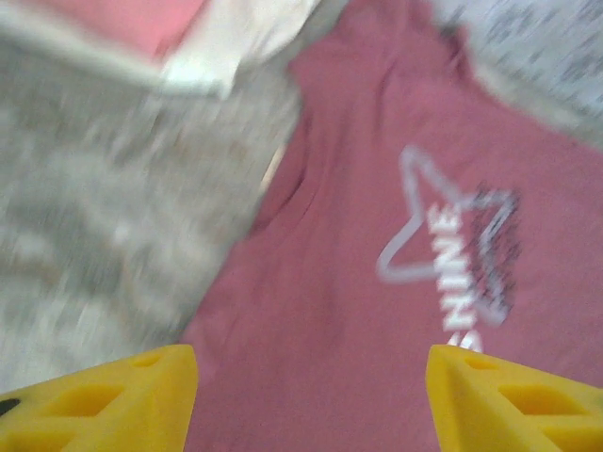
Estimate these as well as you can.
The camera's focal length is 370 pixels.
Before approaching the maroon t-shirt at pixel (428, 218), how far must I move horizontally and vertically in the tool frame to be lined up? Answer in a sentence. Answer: The gripper should go 11cm right and 7cm down.
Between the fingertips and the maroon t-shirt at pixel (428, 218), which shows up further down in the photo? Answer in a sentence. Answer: The fingertips are further down in the photo.
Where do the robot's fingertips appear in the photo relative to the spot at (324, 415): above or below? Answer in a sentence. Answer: The robot's fingertips appear above the spot at (324, 415) in the photo.
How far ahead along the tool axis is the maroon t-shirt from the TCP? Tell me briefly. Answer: Looks like 25cm.
